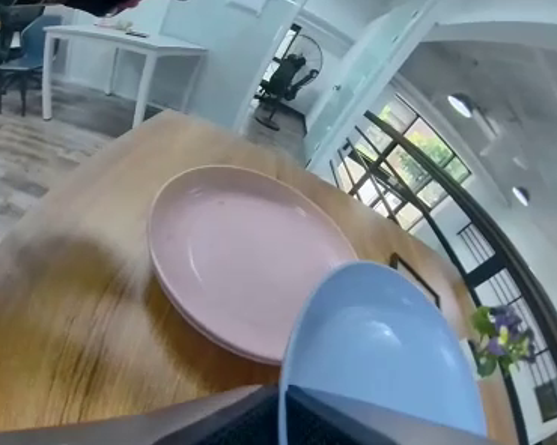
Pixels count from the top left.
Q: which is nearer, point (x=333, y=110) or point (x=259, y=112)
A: point (x=333, y=110)
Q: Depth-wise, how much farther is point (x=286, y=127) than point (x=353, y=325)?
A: 12.7 feet
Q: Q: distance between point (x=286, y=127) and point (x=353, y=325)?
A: 13.9 feet
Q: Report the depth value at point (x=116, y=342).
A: 0.4 feet
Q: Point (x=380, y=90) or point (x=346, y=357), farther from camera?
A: point (x=380, y=90)
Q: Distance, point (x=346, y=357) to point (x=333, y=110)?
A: 10.3 feet
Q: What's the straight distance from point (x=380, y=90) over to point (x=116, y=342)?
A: 8.9 feet
